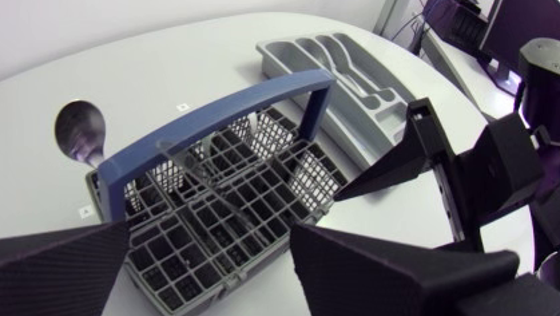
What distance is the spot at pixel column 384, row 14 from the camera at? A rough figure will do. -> 90 centimetres.
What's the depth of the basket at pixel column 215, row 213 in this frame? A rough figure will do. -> 24 centimetres.
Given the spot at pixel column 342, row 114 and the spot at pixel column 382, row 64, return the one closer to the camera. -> The spot at pixel column 342, row 114.
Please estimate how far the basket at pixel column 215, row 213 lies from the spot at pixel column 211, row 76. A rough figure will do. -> 37 centimetres.
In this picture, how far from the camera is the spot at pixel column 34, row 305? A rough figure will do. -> 4 centimetres.
